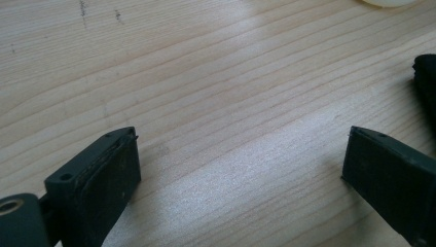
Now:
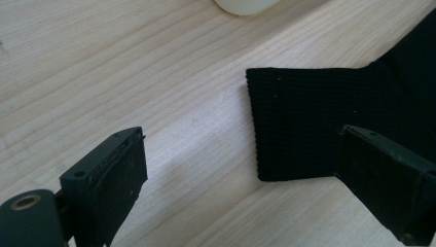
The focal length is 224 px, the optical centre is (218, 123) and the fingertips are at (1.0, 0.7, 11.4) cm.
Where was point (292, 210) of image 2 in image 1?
out of view
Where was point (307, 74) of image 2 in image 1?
out of view
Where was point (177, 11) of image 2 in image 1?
[304, 0]
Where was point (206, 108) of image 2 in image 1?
[351, 103]
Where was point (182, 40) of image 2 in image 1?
[313, 27]
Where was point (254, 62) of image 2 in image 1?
[408, 57]
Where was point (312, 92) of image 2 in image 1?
out of view
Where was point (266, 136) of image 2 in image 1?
out of view
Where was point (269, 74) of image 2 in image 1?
out of view
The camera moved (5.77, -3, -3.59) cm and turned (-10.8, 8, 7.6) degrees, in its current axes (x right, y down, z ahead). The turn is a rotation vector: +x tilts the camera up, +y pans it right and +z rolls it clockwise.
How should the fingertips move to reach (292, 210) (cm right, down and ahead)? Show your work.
Match in image 1: out of view, so can't triangulate
Depth ~ 13.9 cm
Right of the camera = (x - centre x) * depth / focal length = (292 - 218) * 13.9 / 224 = 4.6 cm
Down from the camera = (y - centre y) * depth / focal length = (210 - 123) * 13.9 / 224 = 5.4 cm
From the fingertips = (right, down, depth) - fingertips = (4.6, 5.4, 13.9) - (1.0, 0.7, 11.4) = (3.6, 4.7, 2.5) cm
Would the fingertips close on that exact spot? no
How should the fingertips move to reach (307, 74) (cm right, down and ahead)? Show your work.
Match in image 1: out of view, so can't triangulate
Depth ~ 16.0 cm
Right of the camera = (x - centre x) * depth / focal length = (307 - 218) * 16.0 / 224 = 6.4 cm
Down from the camera = (y - centre y) * depth / focal length = (74 - 123) * 16.0 / 224 = -3.5 cm
From the fingertips = (right, down, depth) - fingertips = (6.4, -3.5, 16.0) - (1.0, 0.7, 11.4) = (5.4, -4.2, 4.6) cm
Would the fingertips close on that exact spot? no
